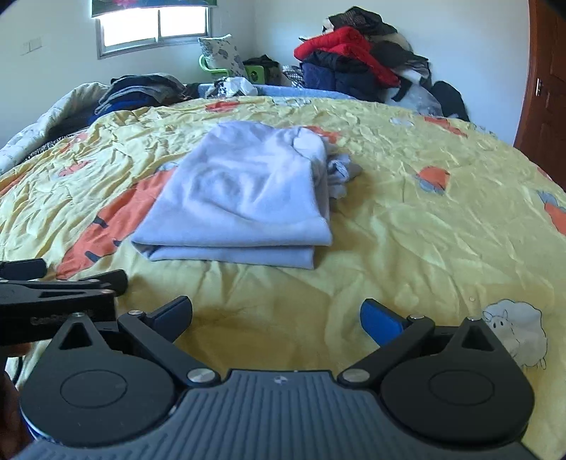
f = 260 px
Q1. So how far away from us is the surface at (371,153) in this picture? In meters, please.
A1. The depth is 0.351 meters.

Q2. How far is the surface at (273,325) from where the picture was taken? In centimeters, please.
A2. Roughly 14.9 centimeters.

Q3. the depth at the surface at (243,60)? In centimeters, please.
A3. The camera is 229.6 centimeters from the surface at (243,60).

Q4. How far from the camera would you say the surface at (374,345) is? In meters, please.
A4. Roughly 0.135 meters from the viewpoint.

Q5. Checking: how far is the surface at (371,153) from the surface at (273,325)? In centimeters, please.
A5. Approximately 29.9 centimeters.

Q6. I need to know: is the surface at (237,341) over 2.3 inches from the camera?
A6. yep

